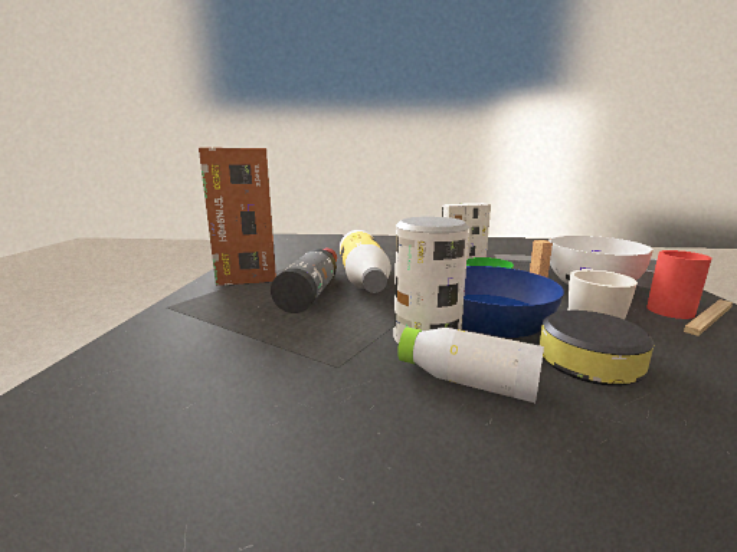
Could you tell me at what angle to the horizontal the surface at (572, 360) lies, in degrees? 90 degrees.
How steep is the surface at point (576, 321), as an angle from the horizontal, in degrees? 0 degrees.
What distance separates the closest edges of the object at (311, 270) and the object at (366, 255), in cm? 0.7 centimeters.
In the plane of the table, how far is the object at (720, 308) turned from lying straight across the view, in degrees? 37 degrees.
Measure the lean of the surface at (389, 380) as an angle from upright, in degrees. 90 degrees.
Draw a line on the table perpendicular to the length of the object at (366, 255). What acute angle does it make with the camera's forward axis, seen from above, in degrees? 82 degrees.
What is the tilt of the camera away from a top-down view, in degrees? 73 degrees.
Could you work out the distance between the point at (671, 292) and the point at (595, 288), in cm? 10.3 centimeters.
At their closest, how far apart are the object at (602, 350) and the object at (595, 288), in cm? 5.4 centimeters.
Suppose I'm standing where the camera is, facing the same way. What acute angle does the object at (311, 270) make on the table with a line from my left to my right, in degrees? 81 degrees.
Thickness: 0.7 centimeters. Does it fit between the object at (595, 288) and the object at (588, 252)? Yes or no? Yes.
